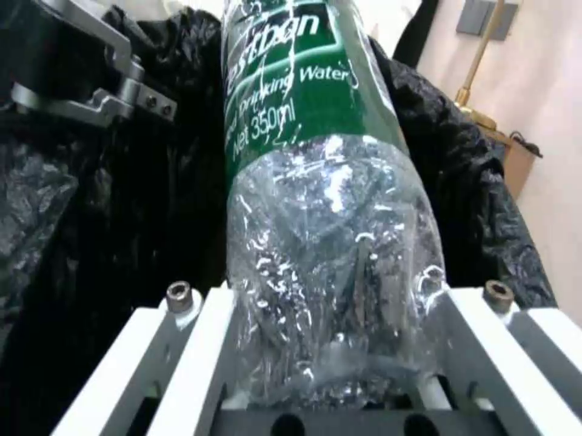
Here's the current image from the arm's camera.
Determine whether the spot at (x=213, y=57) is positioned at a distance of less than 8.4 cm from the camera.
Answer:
Nope
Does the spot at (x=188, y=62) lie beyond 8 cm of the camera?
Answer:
Yep
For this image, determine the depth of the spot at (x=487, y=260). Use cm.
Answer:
About 14.7 cm
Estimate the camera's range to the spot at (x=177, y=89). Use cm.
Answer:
About 19.6 cm
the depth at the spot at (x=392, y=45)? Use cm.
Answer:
About 109.5 cm
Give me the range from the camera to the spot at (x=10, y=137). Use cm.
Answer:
About 12.7 cm
